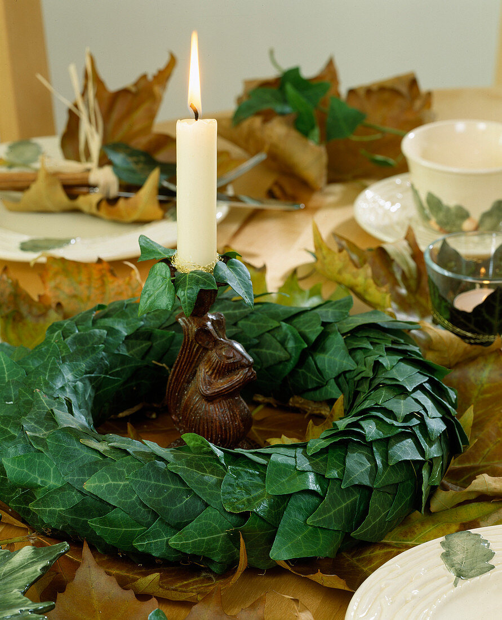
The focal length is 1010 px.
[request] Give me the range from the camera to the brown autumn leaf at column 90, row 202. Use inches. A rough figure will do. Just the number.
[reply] 30
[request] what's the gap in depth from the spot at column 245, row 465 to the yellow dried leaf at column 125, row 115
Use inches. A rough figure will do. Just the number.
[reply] 15
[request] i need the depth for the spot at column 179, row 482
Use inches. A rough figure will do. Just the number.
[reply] 17
